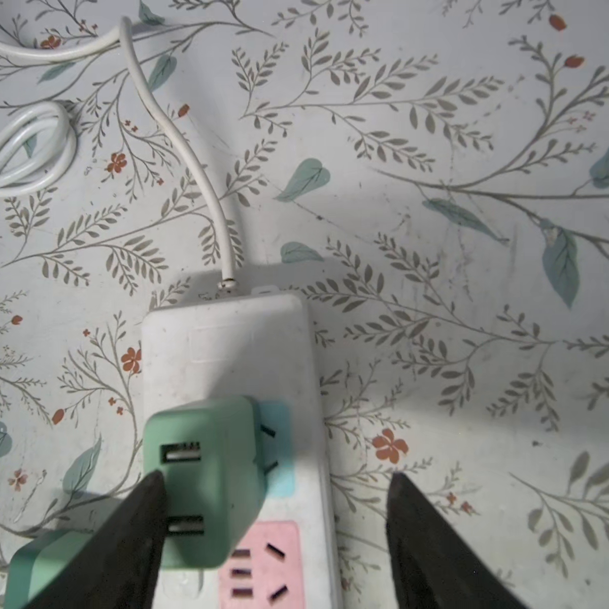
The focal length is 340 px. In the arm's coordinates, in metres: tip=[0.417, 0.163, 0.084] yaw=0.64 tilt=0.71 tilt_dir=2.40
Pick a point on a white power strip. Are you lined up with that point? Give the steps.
White power strip: pixel (230, 343)
Where the gripper would land if lowered straight down: (291, 457)
Offset right in the picture ≈ -0.026 m
Offset up in the picture ≈ 0.043 m
Picture right, in the arm's axes = (cos(yaw), sin(yaw)) = (cos(0.64), sin(0.64)) = (0.802, 0.597)
Picture up, in the arm's axes = (-sin(yaw), cos(yaw)) = (-0.597, 0.802)
Move = offset right × picture right + offset up × picture up = -0.026 × (0.802, 0.597) + 0.043 × (-0.597, 0.802) = (-0.047, 0.019) m
New position = tip + move = (0.417, 0.163) + (-0.047, 0.019) = (0.370, 0.182) m
Length of the move = √((-0.047)² + 0.019²) = 0.051 m
Lined up (within 0.02 m)? 0.051 ≥ 0.02, so no
